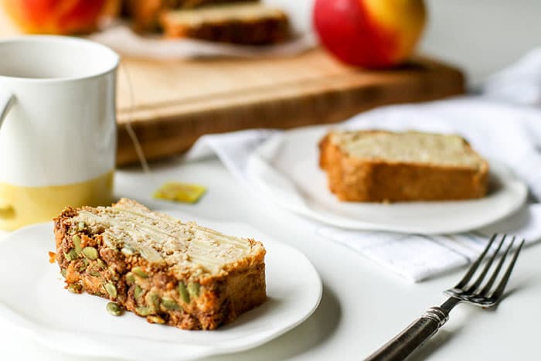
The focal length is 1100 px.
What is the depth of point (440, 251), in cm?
62.4
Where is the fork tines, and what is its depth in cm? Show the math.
Pixel: (476, 283)
Opposite edges: (466, 300), (515, 236)
Apparent size = √((515 - 466)² + (300 - 236)²) = 81 px
True size ≈ 4.3 cm
Distance from the camera = focal length · true size / apparent size = 1100 · 4.3 / 81 = 58.4 cm
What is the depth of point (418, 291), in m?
0.590
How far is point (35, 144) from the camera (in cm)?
60.7
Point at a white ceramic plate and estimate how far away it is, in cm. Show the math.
Pixel: (315, 201)
Opposite edges: (248, 171), (512, 212)
Apparent size = √((512 - 248)² + (212 - 171)²) = 267 px
True size ≈ 16.6 cm
Distance from the camera = focal length · true size / apparent size = 1100 · 16.6 / 267 = 68.4 cm
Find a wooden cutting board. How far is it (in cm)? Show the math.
Pixel: (260, 96)
Opposite edges: (118, 110), (461, 75)
Apparent size = √((461 - 118)² + (110 - 75)²) = 345 px
True size ≈ 25.5 cm
Distance from the camera = focal length · true size / apparent size = 1100 · 25.5 / 345 = 81.3 cm
